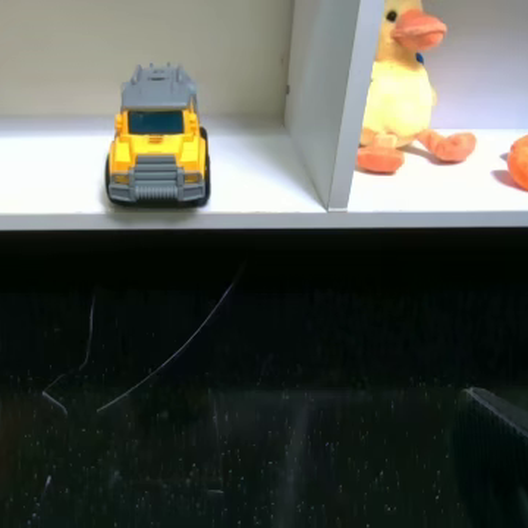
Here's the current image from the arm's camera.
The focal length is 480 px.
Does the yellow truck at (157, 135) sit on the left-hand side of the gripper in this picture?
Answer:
yes
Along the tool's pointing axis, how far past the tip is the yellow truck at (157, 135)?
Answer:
Around 213mm forward.
